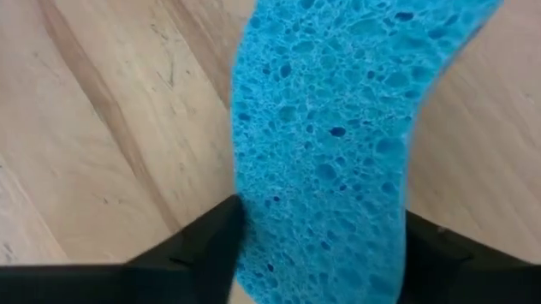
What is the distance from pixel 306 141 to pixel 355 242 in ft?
0.100

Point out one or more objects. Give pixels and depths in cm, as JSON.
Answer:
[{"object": "sponge", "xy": [330, 144], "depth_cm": 7.4}]

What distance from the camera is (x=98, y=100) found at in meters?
0.103

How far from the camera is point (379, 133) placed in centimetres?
6.7

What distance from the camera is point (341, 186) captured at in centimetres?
7.4

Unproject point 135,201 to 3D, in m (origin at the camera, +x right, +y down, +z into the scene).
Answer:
(-0.051, 0.019, 0.106)

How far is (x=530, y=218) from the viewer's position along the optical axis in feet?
0.305

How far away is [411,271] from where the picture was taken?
0.072 m

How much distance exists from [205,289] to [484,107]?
10.3 cm

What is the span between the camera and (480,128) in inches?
3.61

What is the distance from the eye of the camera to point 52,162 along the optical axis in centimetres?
10.7

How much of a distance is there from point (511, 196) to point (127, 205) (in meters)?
0.138

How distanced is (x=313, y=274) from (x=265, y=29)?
0.240 feet

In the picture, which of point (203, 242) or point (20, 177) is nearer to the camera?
point (203, 242)

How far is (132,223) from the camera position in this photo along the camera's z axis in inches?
4.20

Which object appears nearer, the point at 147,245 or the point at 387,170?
the point at 387,170

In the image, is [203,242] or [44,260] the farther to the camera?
[44,260]

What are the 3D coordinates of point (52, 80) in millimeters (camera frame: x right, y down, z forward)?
(-82, -27, 104)
